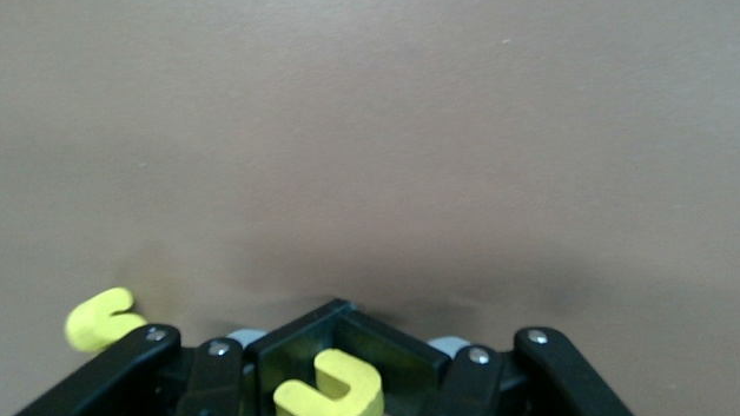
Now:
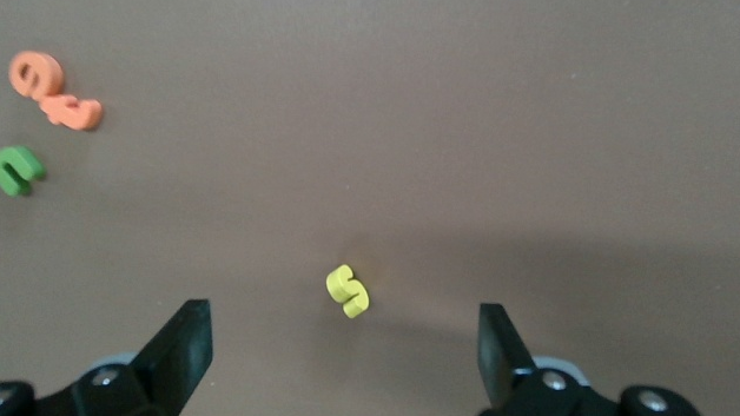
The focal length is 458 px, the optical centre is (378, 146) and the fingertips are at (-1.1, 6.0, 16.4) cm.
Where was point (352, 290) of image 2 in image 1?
[114, 332]
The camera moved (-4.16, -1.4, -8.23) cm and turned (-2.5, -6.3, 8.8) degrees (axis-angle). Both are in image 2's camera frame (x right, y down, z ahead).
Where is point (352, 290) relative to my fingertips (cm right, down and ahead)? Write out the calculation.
Same point in image 1: (114, 332)
Lens distortion: small
With the camera's turn undone = (114, 332) rotated by (2.5, 6.3, -8.8) degrees = (208, 332)
Parallax in x = 208 − 352 = -144 px
Pixels from centre = 208 − 378 = -170 px
Depth = (focal length × move right − pixels from centre × move ahead) ÷ parallax = (458 × (-4.16) − (-170) × (-8.23)) ÷ (-144) = (-1905.28 − 1399.1) ÷ (-144) = -3304.38 ÷ (-144) = 22.9 cm
Right of the camera = (x − centre x) × depth ÷ focal length = (352 − 378) × 22.9 ÷ 458 = -1.3 cm
Down from the camera = (y − centre y) × depth ÷ focal length = (290 − 146) × 22.9 ÷ 458 = 7.2 cm
Offset = (right, down, depth) − fingertips = (-1.3, 7.2, 22.9) − (-1.1, 6.0, 16.4) = (-0.2, 1.2, 6.5) cm
Between the fingers? no
